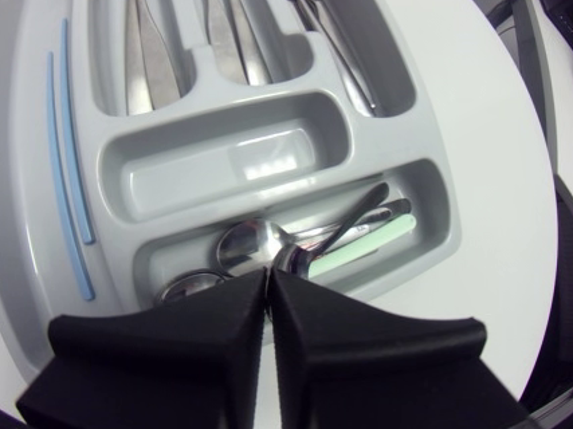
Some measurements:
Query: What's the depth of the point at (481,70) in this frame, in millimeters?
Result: ~262 millimeters
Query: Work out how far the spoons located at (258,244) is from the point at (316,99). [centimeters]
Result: ~8 centimeters
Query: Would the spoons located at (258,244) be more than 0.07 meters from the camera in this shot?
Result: Yes
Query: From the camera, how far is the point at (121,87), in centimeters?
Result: ~16 centimeters
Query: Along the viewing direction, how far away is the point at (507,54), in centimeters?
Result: ~29 centimeters
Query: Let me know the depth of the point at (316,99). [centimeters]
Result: ~16 centimeters
